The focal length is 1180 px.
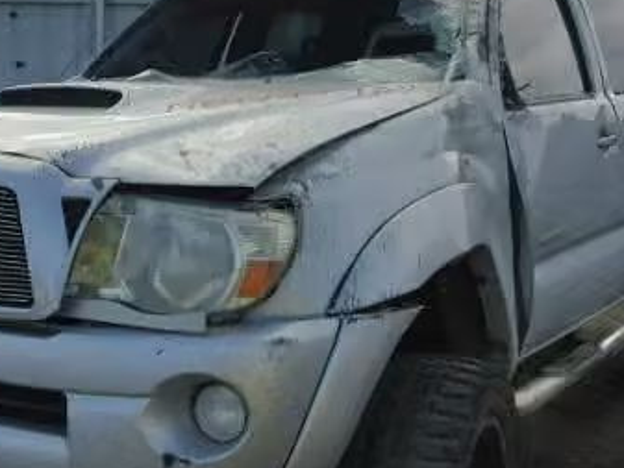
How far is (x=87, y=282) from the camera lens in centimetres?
237

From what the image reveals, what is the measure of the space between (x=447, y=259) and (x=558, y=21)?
1739 millimetres

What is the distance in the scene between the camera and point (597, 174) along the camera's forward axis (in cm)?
395

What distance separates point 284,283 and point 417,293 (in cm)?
52

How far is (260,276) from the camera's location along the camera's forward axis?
235 cm

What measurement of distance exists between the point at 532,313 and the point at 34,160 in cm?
161

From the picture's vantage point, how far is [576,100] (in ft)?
12.8

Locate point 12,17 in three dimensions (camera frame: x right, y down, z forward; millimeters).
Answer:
(-3014, -2175, 11893)

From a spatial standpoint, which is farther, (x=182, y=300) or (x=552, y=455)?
(x=552, y=455)

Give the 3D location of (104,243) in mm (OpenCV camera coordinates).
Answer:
(-417, 19, 2371)

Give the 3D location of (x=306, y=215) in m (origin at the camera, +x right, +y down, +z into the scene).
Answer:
(-0.01, -0.04, 2.39)

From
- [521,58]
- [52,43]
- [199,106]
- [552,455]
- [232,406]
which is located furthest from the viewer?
[52,43]

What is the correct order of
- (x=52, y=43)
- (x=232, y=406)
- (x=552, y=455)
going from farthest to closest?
(x=52, y=43) → (x=552, y=455) → (x=232, y=406)

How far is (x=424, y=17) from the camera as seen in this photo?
3599 millimetres

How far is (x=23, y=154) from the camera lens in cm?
246

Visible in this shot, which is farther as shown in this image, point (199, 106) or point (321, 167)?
point (199, 106)

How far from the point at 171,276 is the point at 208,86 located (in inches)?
49.6

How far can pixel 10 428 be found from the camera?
2363mm

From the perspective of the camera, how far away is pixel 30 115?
2980 millimetres

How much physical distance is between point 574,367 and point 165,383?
192 cm

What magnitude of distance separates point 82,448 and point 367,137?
36.4 inches

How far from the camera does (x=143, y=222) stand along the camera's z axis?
236 cm

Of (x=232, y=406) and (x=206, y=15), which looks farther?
(x=206, y=15)
